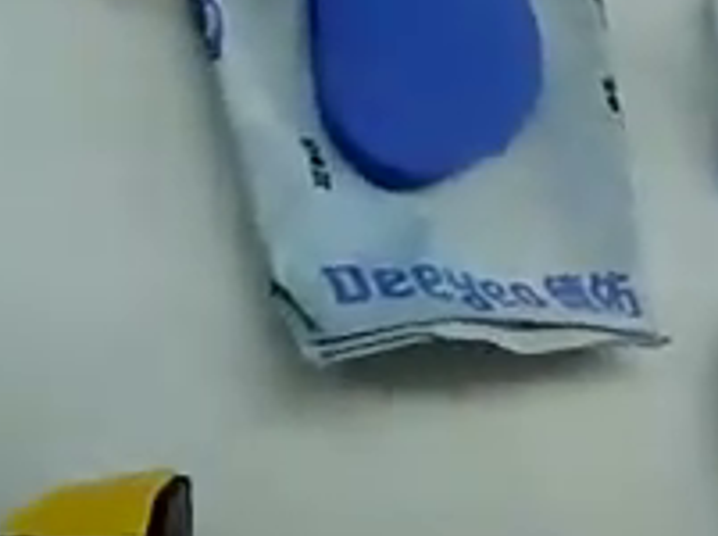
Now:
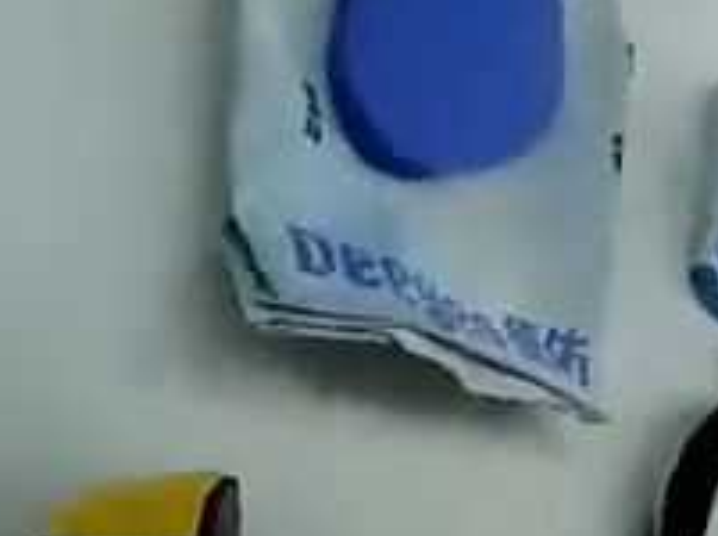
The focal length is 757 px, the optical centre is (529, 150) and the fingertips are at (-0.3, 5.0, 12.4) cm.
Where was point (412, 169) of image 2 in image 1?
[422, 180]
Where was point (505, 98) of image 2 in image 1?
[490, 84]
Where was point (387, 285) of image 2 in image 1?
[420, 290]
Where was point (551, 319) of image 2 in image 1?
[591, 266]
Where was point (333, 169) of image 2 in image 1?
[349, 206]
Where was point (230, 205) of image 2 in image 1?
[270, 271]
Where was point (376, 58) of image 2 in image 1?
[361, 94]
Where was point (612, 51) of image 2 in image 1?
[581, 3]
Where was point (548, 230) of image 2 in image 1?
[565, 189]
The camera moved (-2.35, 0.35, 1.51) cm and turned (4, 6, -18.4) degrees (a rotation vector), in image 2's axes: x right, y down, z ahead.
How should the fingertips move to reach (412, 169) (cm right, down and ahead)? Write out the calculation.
Match in image 1: (422, 180)
Lens distortion: small
With the camera's turn undone = (422, 180) rotated by (-4, -6, 18.4) degrees = (328, 184)
Shift in x = 328 - 412 = -84 px
Pixels from centre = 328 - 529 = -201 px
Depth = (focal length * move right - pixels from centre * move ahead) / shift = (757 * (-2.35) - (-201) * 1.51) / (-84) = (-1778.95 - (-303.51)) / (-84) = -1475.44 / (-84) = 17.6 cm
Right of the camera = (x - centre x) * depth / focal length = (412 - 529) * 17.6 / 757 = -2.7 cm
Down from the camera = (y - centre y) * depth / focal length = (169 - 150) * 17.6 / 757 = 0.4 cm
Offset = (right, down, depth) - fingertips = (-2.7, 0.4, 17.6) - (-0.3, 5.0, 12.4) = (-2.4, -4.6, 5.2) cm
Would the fingertips close on that exact spot? no
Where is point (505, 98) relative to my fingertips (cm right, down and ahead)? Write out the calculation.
Match in image 1: (490, 84)
Lens distortion: small
With the camera's turn undone = (490, 84) rotated by (-4, -6, 18.4) degrees = (426, 114)
Shift in x = 426 - 505 = -79 px
Pixels from centre = 426 - 529 = -103 px
Depth = (focal length * move right - pixels from centre * move ahead) / shift = (757 * (-2.35) - (-103) * 1.51) / (-79) = (-1778.95 - (-155.53)) / (-79) = -1623.42 / (-79) = 20.5 cm
Right of the camera = (x - centre x) * depth / focal length = (505 - 529) * 20.5 / 757 = -0.6 cm
Down from the camera = (y - centre y) * depth / focal length = (98 - 150) * 20.5 / 757 = -1.4 cm
Offset = (right, down, depth) - fingertips = (-0.6, -1.4, 20.5) - (-0.3, 5.0, 12.4) = (-0.3, -6.4, 8.1) cm
Would the fingertips close on that exact spot? no
